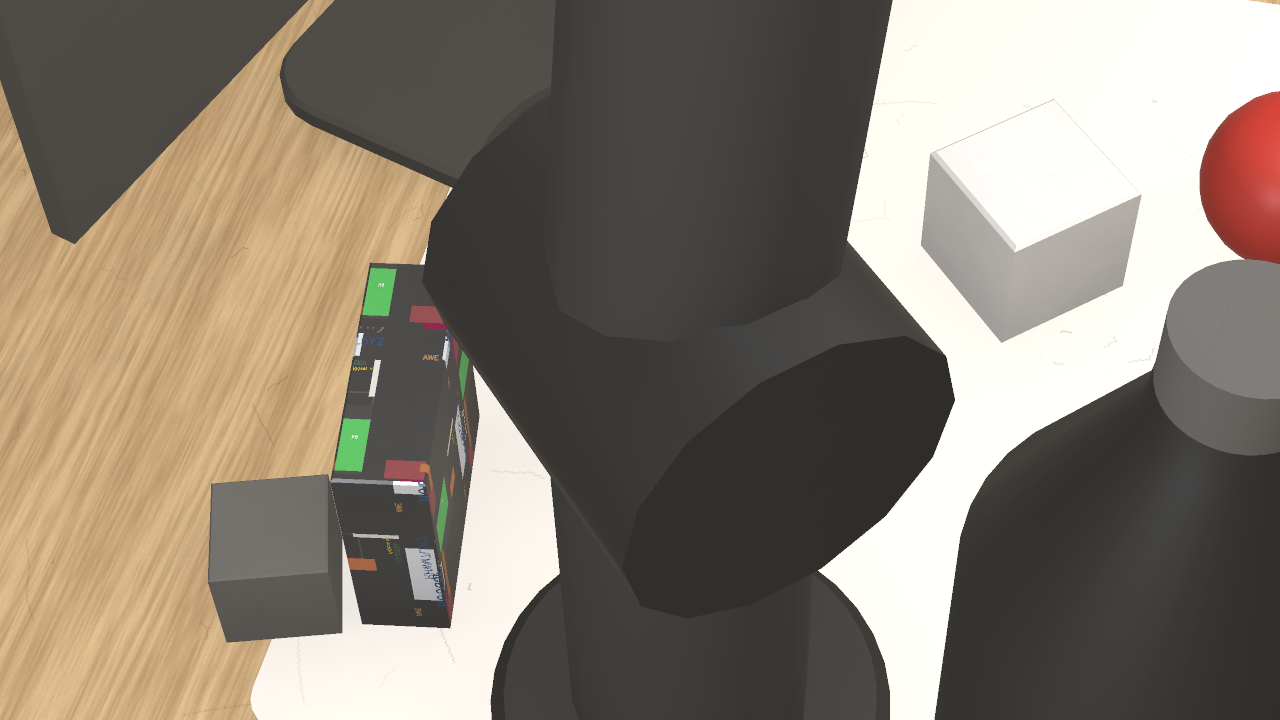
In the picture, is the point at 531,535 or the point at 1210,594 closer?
the point at 1210,594

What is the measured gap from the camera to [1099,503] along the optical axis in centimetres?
43.2

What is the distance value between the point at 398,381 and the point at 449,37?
8.63 inches

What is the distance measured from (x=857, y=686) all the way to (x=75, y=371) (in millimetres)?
292

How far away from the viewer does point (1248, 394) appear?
39.6 cm

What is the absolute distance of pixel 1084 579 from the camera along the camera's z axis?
1.429ft

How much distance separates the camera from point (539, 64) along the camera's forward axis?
2.847 ft

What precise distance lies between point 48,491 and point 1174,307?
1.520 ft

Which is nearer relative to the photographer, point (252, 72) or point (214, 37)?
point (214, 37)

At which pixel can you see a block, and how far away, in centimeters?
(1028, 219), 76.5 centimeters

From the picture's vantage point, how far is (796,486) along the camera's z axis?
0.53 meters

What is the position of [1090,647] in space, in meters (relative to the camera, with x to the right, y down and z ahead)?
(0.082, 0.052, 0.437)

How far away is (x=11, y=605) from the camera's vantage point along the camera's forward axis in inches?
29.40

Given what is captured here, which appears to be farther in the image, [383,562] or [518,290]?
[383,562]

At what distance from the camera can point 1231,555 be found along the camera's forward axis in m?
0.42

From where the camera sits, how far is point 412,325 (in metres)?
0.71

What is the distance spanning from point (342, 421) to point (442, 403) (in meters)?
0.03

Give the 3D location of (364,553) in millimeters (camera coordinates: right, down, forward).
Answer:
(-81, 57, 704)
